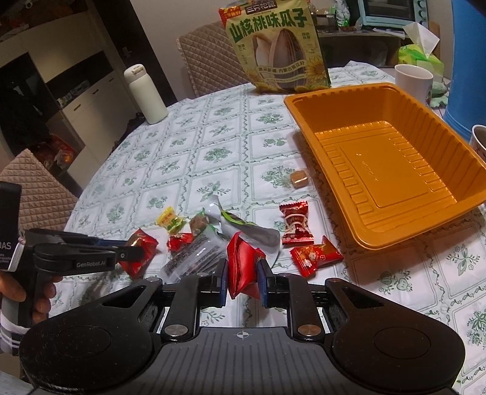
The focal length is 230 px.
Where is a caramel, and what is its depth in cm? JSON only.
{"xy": [299, 178], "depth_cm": 28.7}
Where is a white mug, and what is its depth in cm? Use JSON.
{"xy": [413, 82], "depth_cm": 26.9}
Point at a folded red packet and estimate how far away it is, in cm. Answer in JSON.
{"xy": [243, 258], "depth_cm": 13.5}
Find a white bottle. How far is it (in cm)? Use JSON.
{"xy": [146, 94], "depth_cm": 52.8}
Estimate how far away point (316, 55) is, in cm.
36.6
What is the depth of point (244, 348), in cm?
5.1
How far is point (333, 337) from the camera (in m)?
0.05
